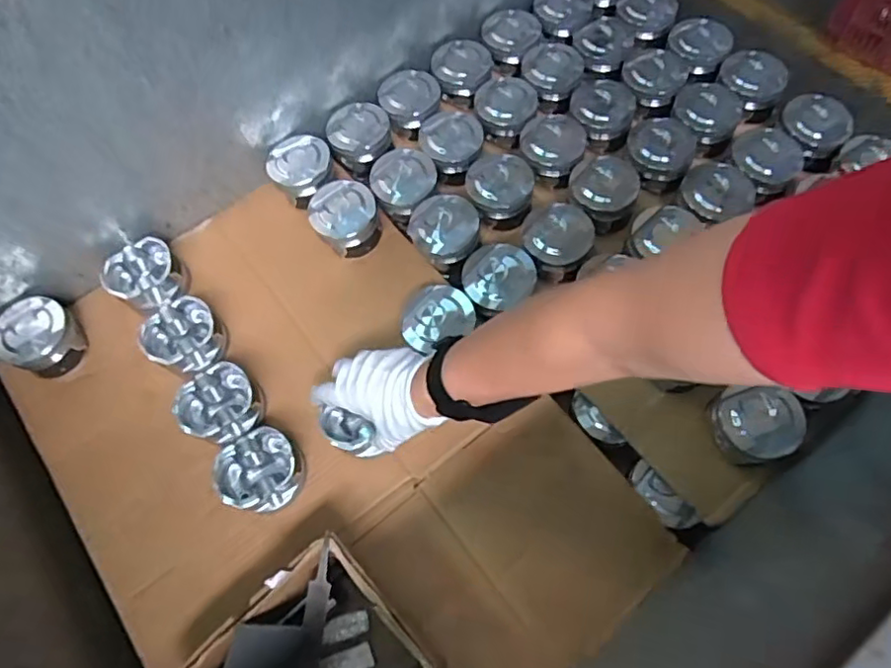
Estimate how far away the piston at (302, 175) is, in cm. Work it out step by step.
Opposite edges: (325, 142), (279, 188)
Physical size ≈ 8.7 cm
Size in pixels = √((325 − 279)² + (188 − 142)²) = 65 px
Focal length ≈ 610 px
Distance = focal length × physical size ÷ size in pixels = 610 × 8.7 ÷ 65 = 81.6 cm
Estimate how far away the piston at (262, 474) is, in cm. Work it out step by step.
Opposite edges: (212, 470), (301, 470)
Physical size ≈ 9.5 cm
Size in pixels = 301 − 212 = 89 px
Distance = focal length × physical size ÷ size in pixels = 610 × 9.5 ÷ 89 = 65.1 cm
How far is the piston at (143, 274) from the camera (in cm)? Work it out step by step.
Opposite edges: (107, 293), (172, 251)
Physical size ≈ 9.6 cm
Size in pixels = √((172 − 107)² + (293 − 251)²) = 77 px
Distance = focal length × physical size ÷ size in pixels = 610 × 9.6 ÷ 77 = 76.1 cm
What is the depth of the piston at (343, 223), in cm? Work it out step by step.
Opposite edges: (344, 179), (344, 257)
Physical size ≈ 9.8 cm
Size in pixels = 257 − 179 = 78 px
Distance = focal length × physical size ÷ size in pixels = 610 × 9.8 ÷ 78 = 76.6 cm
